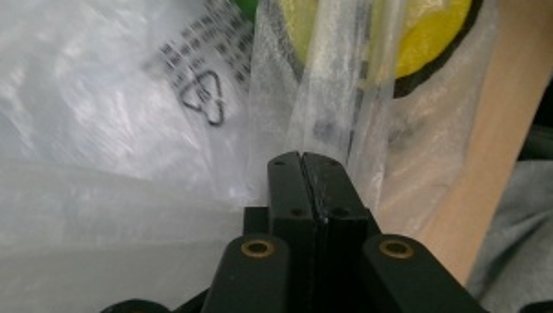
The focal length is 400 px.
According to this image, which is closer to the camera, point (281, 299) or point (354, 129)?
point (281, 299)

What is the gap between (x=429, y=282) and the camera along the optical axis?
0.063 meters

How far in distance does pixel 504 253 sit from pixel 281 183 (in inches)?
7.46

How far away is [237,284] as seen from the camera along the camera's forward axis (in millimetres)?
62

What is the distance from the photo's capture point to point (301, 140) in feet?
0.384

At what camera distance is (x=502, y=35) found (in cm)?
24.5

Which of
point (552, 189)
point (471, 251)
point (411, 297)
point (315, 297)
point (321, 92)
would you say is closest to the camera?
point (411, 297)

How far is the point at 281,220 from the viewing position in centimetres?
7.9

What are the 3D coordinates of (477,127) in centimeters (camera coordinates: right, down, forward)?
(10.7, -1.5, 21.6)

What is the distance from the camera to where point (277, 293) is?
6.0cm

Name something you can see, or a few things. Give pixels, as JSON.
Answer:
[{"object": "film", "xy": [325, 96]}]

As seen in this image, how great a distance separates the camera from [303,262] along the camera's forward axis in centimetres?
7.9

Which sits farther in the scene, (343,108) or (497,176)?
(497,176)

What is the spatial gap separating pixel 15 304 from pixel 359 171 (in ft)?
0.332

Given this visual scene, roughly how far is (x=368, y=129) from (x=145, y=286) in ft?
0.269

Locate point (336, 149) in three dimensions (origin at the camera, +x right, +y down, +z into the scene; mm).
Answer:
(17, -2, 117)

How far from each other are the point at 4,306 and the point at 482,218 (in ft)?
0.666

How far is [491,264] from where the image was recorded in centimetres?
21.9
